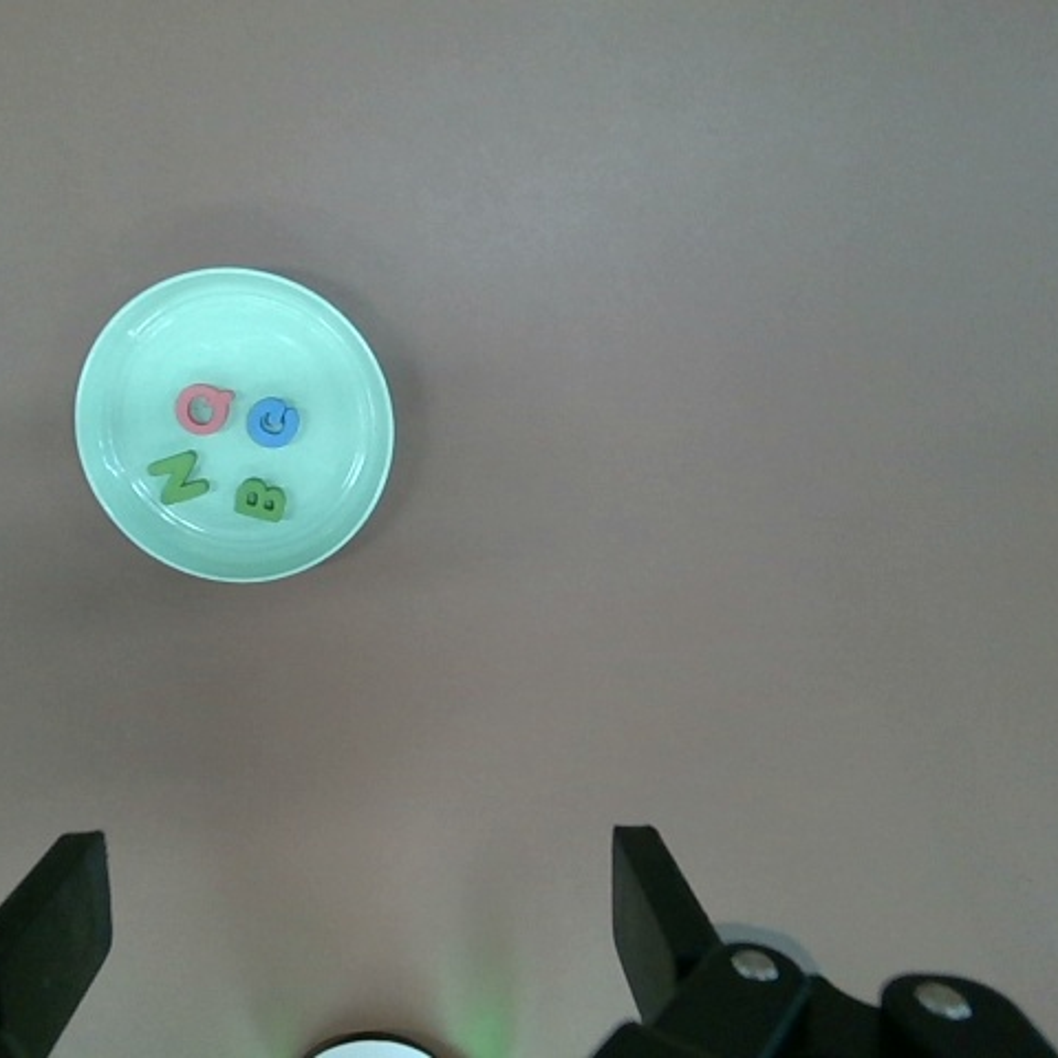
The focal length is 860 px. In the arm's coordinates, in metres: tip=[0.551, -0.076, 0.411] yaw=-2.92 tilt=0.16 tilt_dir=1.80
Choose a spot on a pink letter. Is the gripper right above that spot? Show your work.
Pink letter: at (208, 408)
Where the gripper would land: (392, 460)
Error right in the image ≈ -0.118 m
Error up in the image ≈ 0.031 m
Image right, in the arm's axes = (cos(yaw), sin(yaw)) = (cos(-2.92), sin(-2.92)) = (-0.976, -0.220)
Image up, in the arm's axes = (-sin(yaw), cos(yaw)) = (0.220, -0.976)
Move = error right · image right + error up · image up = -0.118 · (-0.976, -0.220) + 0.031 · (0.220, -0.976) = (0.122, -0.004) m
Goal = tip + move = (0.551, -0.076) + (0.122, -0.004) = (0.673, -0.080) m
Distance to move = √(0.122² + (-0.004)²) = 0.122 m
Lined up (within 0.02 m)? 0.122 ≥ 0.02, so no
